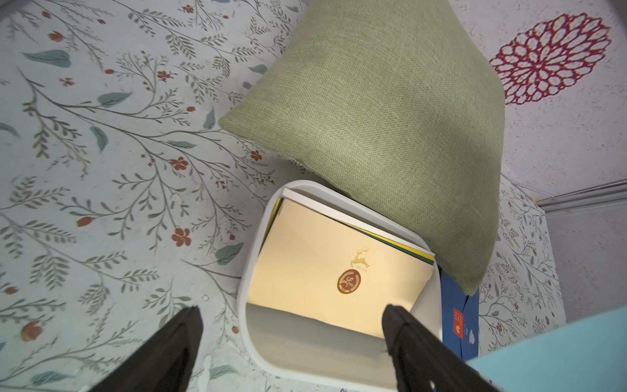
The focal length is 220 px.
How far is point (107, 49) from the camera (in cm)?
24.0
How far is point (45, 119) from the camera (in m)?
0.201
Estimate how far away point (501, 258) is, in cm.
47.2
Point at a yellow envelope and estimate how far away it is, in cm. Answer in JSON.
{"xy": [329, 275], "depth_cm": 21.6}
